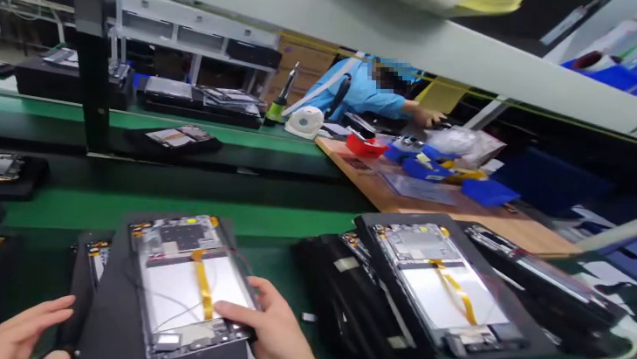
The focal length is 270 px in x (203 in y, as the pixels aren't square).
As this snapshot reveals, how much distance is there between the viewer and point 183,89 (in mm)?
1011

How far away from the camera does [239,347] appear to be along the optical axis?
0.229m

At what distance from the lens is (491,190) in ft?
3.999

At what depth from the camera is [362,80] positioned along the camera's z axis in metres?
1.519

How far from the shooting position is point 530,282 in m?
0.482

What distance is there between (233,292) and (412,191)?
0.834 meters

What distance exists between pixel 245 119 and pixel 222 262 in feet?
2.984

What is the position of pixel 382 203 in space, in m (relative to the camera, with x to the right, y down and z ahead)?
(0.172, 0.097, 0.863)

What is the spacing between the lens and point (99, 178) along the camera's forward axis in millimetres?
505

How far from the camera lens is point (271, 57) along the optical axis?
2.819 m

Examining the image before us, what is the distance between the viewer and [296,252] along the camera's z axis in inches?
20.79

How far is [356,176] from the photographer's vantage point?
1.003 metres

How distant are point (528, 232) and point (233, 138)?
102.5 centimetres

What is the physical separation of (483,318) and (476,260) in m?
0.112

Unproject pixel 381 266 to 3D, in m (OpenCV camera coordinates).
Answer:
(0.083, 0.157, 0.393)

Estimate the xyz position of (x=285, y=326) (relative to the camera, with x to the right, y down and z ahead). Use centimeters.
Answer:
(-2.8, 18.6, 24.1)
